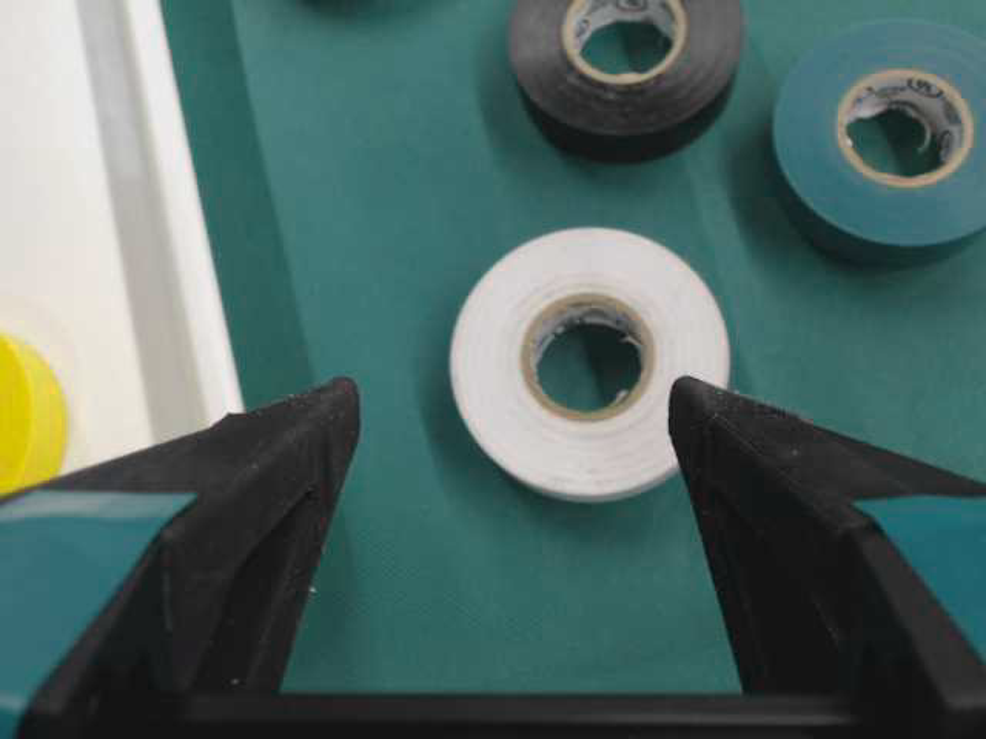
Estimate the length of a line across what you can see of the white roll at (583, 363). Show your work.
Real size ≈ 7.7 cm
Opposite edges: (516, 478), (654, 243)
Size in pixels = √((654 − 516)² + (478 − 243)²) = 273 px
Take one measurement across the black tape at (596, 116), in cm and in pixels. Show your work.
Real size ≈ 6.2 cm
Opposite edges: (518, 80), (731, 80)
Size in pixels = 731 − 518 = 213 px
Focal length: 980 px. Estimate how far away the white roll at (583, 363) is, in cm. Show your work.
Depth = focal length × real size / size in pixels = 980 × 7.7 / 273 = 27.6 cm
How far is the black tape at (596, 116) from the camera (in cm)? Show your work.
Depth = focal length × real size / size in pixels = 980 × 6.2 / 213 = 28.5 cm
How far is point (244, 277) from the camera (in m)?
0.309
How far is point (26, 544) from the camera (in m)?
0.092
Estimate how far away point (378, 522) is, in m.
0.283
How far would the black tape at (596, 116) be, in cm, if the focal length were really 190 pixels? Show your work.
Depth = focal length × real size / size in pixels = 190 × 6.2 / 213 = 5.5 cm
